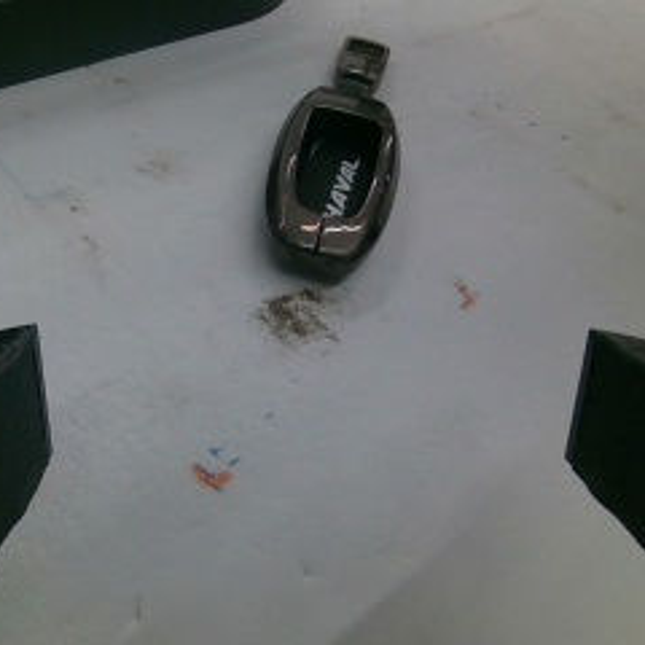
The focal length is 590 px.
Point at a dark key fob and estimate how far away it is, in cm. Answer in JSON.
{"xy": [334, 167], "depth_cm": 19.5}
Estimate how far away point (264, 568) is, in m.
0.124
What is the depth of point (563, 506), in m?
0.143
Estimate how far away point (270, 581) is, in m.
0.122
